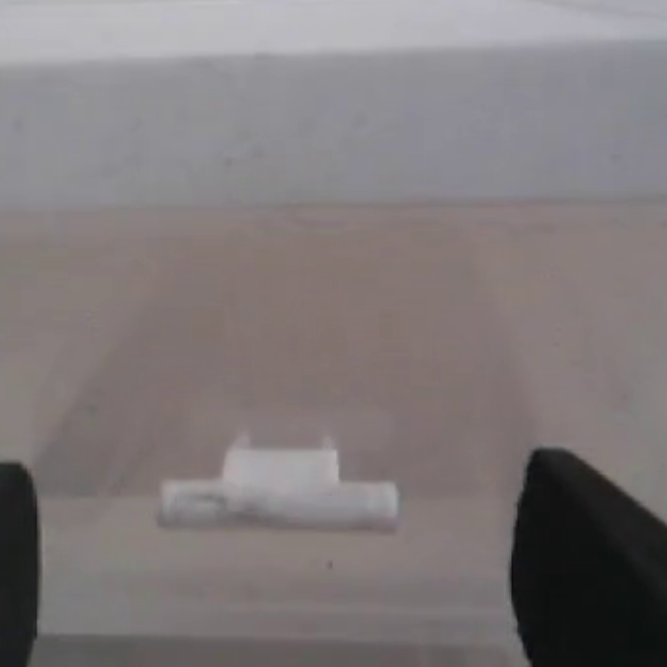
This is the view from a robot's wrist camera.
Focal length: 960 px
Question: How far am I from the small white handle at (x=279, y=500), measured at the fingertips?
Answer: 0.3 centimetres.

